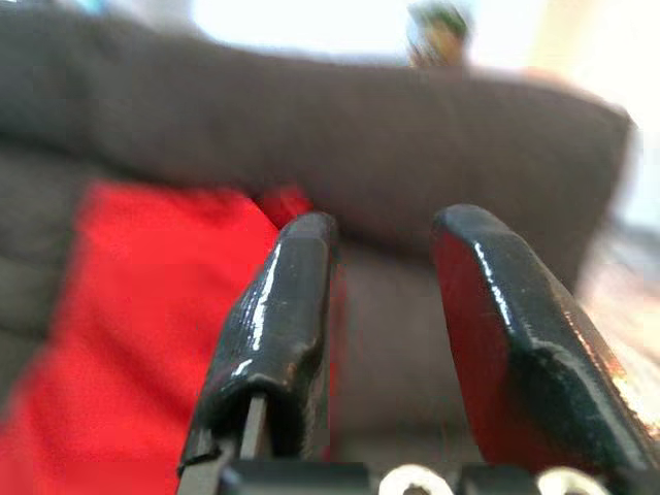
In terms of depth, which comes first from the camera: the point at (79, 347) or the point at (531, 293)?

The point at (531, 293)

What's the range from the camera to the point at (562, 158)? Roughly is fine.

About 40 cm

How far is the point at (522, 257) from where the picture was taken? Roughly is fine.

About 7 cm

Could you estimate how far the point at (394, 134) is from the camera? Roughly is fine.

About 43 cm

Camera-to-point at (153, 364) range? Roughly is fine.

About 43 cm

